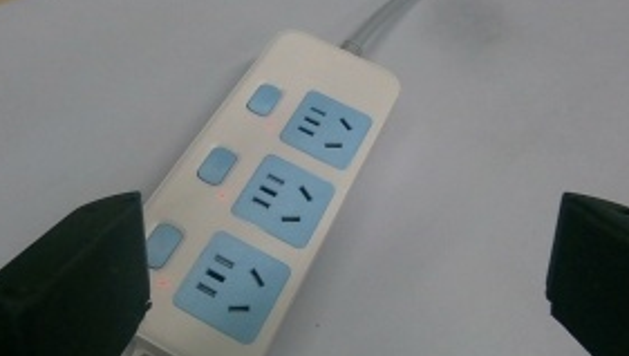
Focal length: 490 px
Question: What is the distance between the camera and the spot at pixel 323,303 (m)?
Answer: Looking through the camera, the spot at pixel 323,303 is about 0.216 meters away.

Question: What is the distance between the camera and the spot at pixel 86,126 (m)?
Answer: Looking through the camera, the spot at pixel 86,126 is about 0.242 meters away.

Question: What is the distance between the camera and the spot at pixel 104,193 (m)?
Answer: Looking through the camera, the spot at pixel 104,193 is about 0.226 meters away.

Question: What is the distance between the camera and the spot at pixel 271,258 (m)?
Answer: Looking through the camera, the spot at pixel 271,258 is about 0.191 meters away.

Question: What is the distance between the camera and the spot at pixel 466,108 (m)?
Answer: Looking through the camera, the spot at pixel 466,108 is about 0.283 meters away.

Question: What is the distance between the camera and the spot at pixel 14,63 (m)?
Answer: Looking through the camera, the spot at pixel 14,63 is about 0.255 meters away.

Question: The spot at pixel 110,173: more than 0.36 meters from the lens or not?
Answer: No

